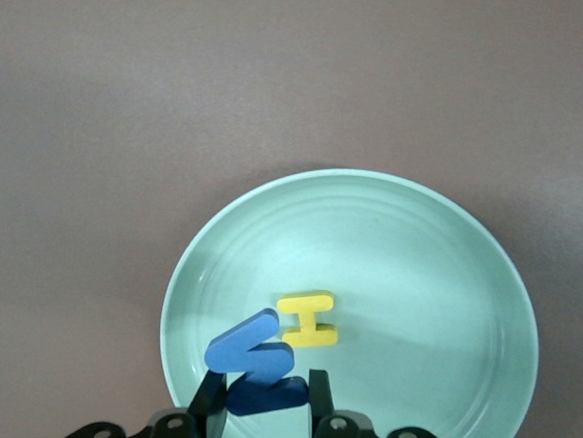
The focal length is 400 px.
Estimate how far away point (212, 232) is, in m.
0.213
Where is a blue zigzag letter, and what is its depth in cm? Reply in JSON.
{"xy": [259, 390], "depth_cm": 14.9}
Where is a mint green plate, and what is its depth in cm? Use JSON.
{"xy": [436, 351], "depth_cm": 22.7}
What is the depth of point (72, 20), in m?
0.225
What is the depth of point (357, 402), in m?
0.239
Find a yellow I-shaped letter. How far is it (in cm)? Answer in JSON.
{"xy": [303, 304], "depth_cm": 22.8}
